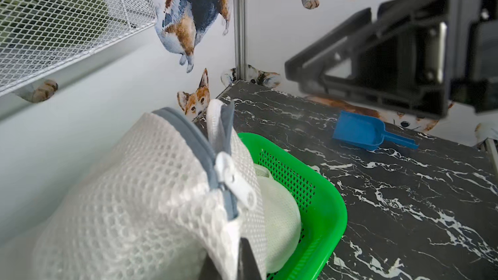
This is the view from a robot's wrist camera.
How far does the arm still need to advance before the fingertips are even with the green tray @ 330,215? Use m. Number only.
0.205
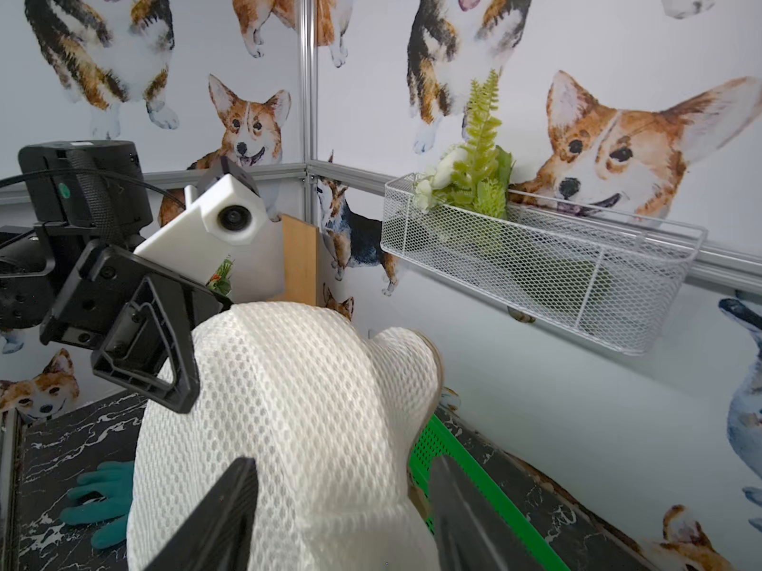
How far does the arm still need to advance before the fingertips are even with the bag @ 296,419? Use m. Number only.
0.037
